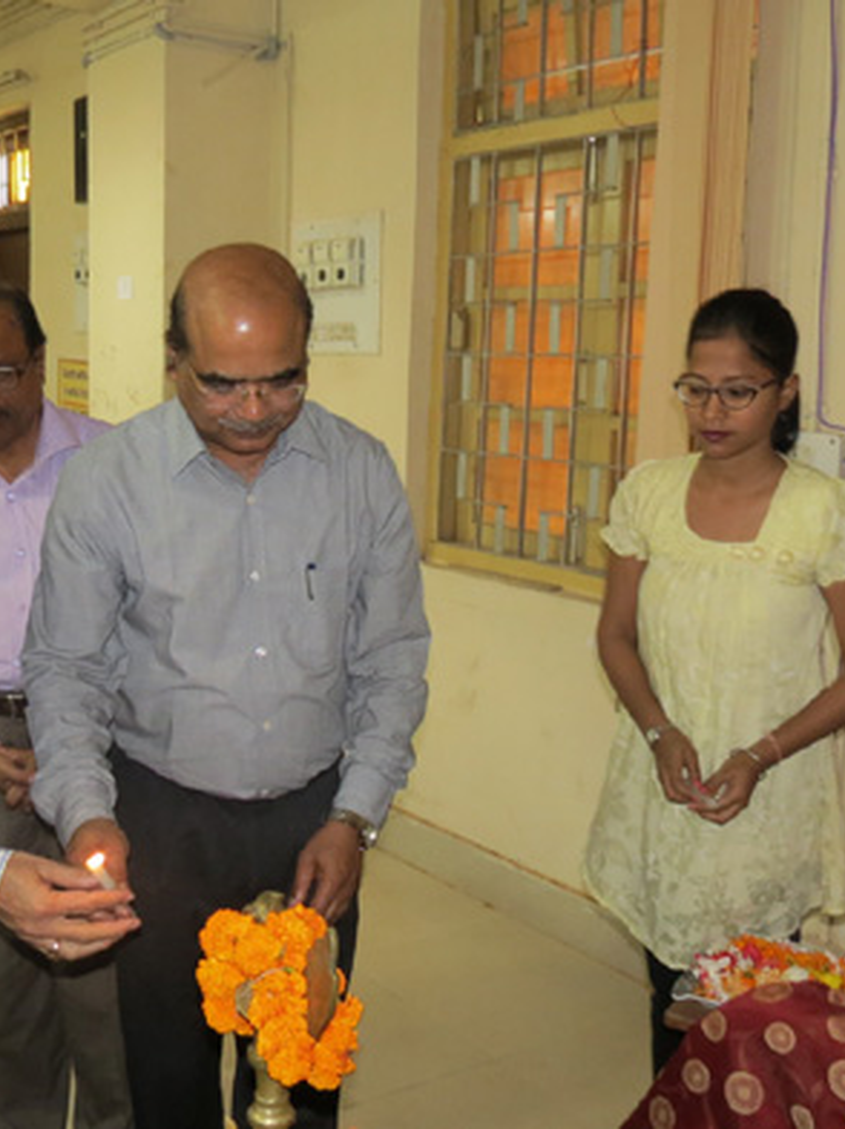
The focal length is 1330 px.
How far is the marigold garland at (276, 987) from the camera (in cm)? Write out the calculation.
Edges: (292, 906), (292, 1089)
Real size ≈ 18.5 cm
Size in pixels = 1089 − 906 = 183 px
Depth = focal length × real size ÷ size in pixels = 1330 × 18.5 ÷ 183 = 134.5 cm
